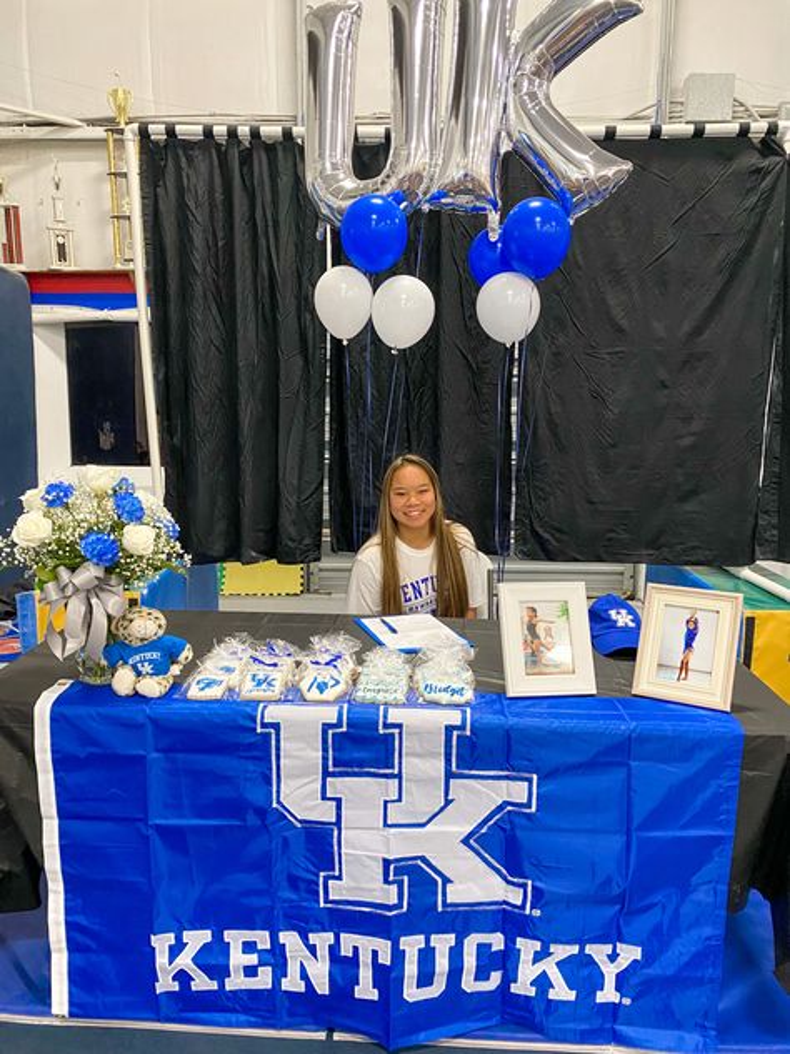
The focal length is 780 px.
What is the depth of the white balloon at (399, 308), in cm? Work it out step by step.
Edge pixels: (403, 275), (403, 350)
True size ≈ 22.8 cm
Apparent size = 350 − 275 = 75 px
Distance from the camera = focal length × true size / apparent size = 780 × 22.8 / 75 = 237.1 cm
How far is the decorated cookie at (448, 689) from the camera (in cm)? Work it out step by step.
Edge pixels: (416, 690), (474, 690)
True size ≈ 11.8 cm
Apparent size = 474 − 416 = 58 px
Distance from the camera = focal length × true size / apparent size = 780 × 11.8 / 58 = 158.7 cm
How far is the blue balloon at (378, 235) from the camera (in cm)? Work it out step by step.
Edge pixels: (373, 194), (373, 276)
True size ≈ 22.7 cm
Apparent size = 276 − 194 = 82 px
Distance from the camera = focal length × true size / apparent size = 780 × 22.7 / 82 = 215.9 cm
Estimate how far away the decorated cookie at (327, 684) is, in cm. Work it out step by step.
Edge pixels: (298, 684), (349, 684)
True size ≈ 10.6 cm
Apparent size = 349 − 298 = 51 px
Distance from the camera = focal length × true size / apparent size = 780 × 10.6 / 51 = 162.1 cm
